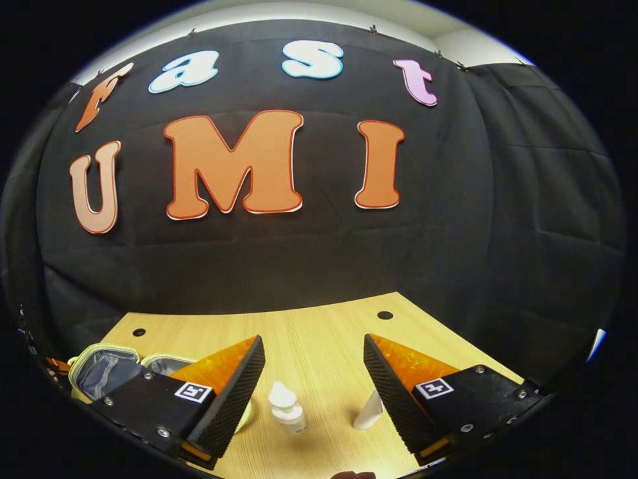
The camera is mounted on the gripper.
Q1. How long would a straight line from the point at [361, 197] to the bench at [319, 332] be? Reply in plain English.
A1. Around 44.9 cm, point to point.

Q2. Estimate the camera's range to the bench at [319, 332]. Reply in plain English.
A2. Roughly 55.0 cm from the viewpoint.

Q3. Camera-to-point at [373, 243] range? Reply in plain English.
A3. Estimated at 65.5 cm.

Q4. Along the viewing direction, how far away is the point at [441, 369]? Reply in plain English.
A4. About 7.8 cm from the camera.

